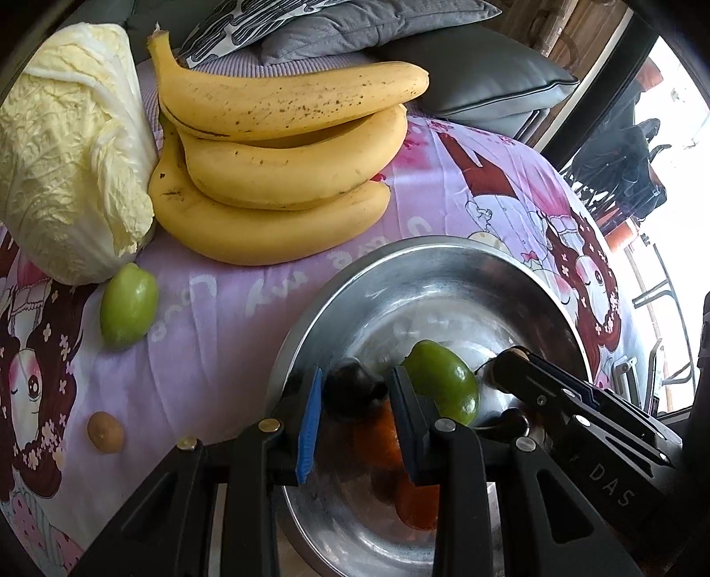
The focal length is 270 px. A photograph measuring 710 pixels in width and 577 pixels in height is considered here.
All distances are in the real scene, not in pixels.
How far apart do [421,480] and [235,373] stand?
11.2 cm

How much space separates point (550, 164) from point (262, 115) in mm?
494

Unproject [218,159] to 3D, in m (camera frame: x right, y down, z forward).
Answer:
(-0.070, -0.076, 0.114)

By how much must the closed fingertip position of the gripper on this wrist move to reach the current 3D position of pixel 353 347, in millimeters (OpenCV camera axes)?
(0, -11, 23)

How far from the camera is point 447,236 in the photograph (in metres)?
0.163

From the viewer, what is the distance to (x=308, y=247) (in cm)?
16.8

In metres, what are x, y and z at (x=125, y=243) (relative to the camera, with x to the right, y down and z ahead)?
(-0.097, -0.026, 0.083)

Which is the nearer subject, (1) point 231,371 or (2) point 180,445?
(2) point 180,445

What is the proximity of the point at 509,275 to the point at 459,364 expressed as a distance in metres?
0.087

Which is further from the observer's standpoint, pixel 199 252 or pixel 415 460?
pixel 199 252

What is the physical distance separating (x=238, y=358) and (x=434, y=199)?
0.671ft

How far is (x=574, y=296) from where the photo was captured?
0.214 metres

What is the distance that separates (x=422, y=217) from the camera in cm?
21.2

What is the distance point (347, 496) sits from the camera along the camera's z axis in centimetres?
12.2

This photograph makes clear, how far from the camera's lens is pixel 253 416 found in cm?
13.1

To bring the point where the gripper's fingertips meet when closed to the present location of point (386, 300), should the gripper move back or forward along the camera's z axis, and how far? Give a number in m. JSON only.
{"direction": "forward", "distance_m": 0.032}

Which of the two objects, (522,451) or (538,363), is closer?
(522,451)

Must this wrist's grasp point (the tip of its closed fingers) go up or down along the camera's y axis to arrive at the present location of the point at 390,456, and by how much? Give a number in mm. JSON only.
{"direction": "down", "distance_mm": 36}

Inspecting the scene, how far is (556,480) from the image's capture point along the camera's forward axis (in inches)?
1.88

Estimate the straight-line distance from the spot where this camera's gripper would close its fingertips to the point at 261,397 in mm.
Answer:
53

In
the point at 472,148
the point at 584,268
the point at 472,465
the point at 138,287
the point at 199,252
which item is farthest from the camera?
the point at 472,148

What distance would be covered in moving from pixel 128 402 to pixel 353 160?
0.199m

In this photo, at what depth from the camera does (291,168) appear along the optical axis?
12.9 centimetres

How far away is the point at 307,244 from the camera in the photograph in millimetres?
166

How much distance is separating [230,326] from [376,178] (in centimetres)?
17.0

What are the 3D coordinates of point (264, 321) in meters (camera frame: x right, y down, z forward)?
(-0.052, 0.009, 0.153)

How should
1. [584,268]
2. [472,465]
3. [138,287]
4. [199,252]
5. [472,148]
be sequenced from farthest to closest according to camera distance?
[472,148] > [584,268] > [199,252] > [138,287] > [472,465]
